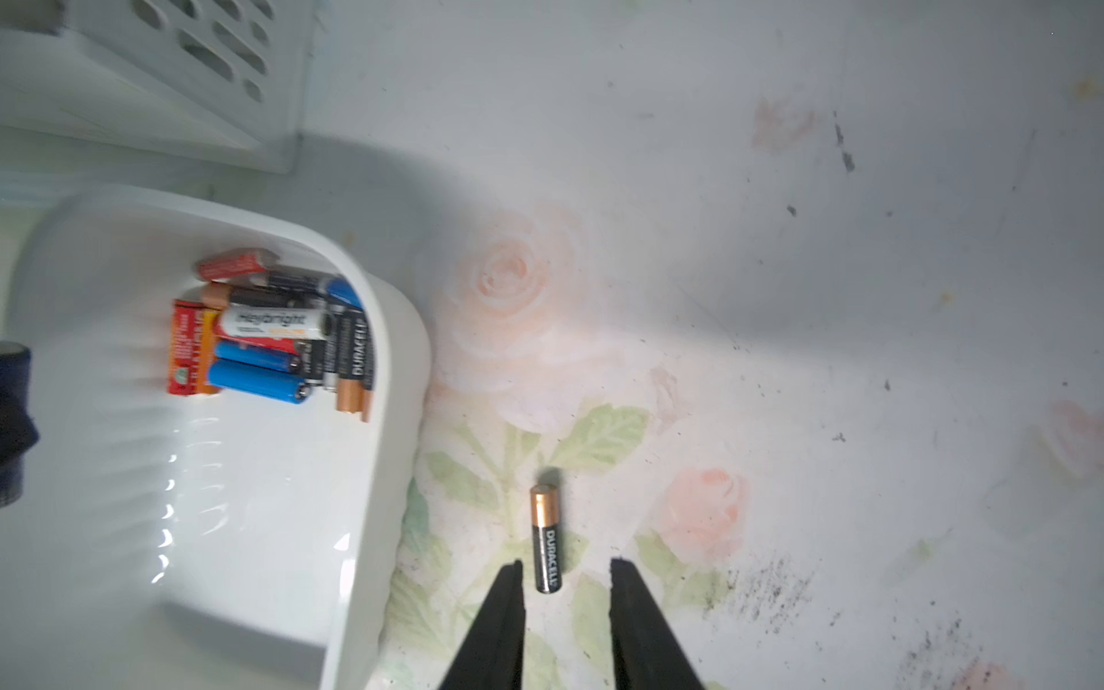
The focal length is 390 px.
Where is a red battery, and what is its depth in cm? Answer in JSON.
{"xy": [186, 310], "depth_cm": 20.4}
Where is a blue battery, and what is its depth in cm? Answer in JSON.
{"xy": [232, 375], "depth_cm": 20.3}
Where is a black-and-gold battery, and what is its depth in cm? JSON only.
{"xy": [542, 494], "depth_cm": 19.2}
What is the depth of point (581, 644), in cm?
20.5
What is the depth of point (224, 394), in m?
0.22
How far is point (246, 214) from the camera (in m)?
0.14
